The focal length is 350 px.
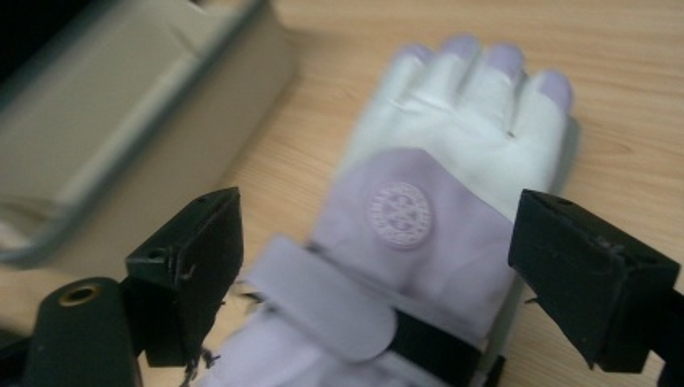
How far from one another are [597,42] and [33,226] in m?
0.47

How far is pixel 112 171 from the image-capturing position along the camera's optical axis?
199 mm

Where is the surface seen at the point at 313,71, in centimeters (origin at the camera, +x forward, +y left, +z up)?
(32.7, 2.5, 11.5)

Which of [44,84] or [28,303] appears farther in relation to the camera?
[44,84]

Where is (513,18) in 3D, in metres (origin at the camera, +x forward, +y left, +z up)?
(0.286, -0.143, 0.145)

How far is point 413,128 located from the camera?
6.59 inches

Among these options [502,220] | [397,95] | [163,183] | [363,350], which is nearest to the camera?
[363,350]

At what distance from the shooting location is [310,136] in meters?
0.29

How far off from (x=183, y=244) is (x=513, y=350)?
16.9cm

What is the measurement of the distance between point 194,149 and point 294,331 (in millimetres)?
163

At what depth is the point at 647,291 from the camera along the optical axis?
60mm

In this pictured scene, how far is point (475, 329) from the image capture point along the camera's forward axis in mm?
127

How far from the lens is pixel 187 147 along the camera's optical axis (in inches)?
9.50

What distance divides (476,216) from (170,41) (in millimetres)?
389

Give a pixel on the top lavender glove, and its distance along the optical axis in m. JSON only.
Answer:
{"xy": [439, 210], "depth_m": 0.149}

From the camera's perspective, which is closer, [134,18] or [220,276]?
[220,276]

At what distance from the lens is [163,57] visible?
1.276 feet

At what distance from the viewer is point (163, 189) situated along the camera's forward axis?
0.23m
